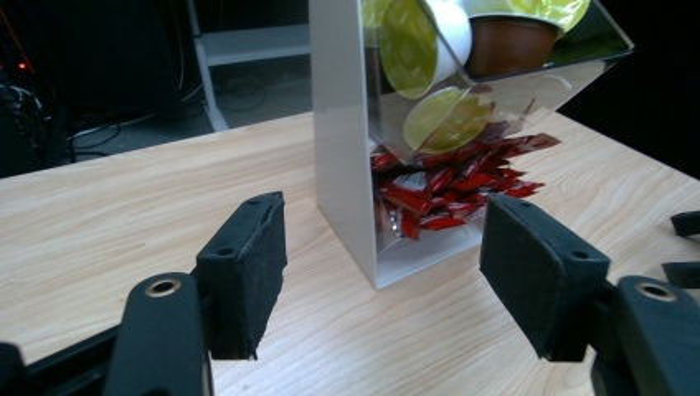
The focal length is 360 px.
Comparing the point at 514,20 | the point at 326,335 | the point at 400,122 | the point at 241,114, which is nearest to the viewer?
the point at 514,20

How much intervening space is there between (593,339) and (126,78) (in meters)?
1.761

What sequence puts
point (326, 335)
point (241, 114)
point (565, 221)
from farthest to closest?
1. point (241, 114)
2. point (565, 221)
3. point (326, 335)

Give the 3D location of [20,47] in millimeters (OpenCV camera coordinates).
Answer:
(-1257, -578, 1361)

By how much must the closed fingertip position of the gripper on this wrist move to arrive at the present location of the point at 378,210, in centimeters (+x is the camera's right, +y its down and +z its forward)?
(1.2, 0.2, 16.2)

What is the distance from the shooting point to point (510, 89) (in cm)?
18.3

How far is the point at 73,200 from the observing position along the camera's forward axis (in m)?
0.379

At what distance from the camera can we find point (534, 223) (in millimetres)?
82

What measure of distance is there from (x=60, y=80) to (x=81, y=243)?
157.9 cm

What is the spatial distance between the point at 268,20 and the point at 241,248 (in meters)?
1.909

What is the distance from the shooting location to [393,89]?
0.702 ft

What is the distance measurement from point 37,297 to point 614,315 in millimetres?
384

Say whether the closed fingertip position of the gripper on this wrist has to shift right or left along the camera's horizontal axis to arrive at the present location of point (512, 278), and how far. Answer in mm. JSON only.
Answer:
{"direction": "right", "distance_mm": 30}

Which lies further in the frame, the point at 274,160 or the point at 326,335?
the point at 274,160

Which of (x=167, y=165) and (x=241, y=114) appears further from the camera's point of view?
(x=241, y=114)

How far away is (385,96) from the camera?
222 millimetres

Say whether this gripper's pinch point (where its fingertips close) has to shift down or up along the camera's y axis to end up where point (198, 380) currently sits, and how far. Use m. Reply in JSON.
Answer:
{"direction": "down", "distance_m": 0.017}

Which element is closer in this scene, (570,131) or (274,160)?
(274,160)

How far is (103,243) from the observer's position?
0.336m

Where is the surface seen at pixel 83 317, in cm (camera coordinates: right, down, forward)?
(-21.0, 9.4, 28.0)

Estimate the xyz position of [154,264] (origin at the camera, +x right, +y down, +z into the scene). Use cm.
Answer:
(-17.6, 6.0, 32.1)

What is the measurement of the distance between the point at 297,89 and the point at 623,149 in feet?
5.738

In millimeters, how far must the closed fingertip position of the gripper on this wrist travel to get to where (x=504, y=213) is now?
37

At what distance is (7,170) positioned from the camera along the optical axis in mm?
1034

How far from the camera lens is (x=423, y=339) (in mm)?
279

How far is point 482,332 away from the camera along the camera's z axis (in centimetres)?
28.6

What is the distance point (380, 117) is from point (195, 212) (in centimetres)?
23.9
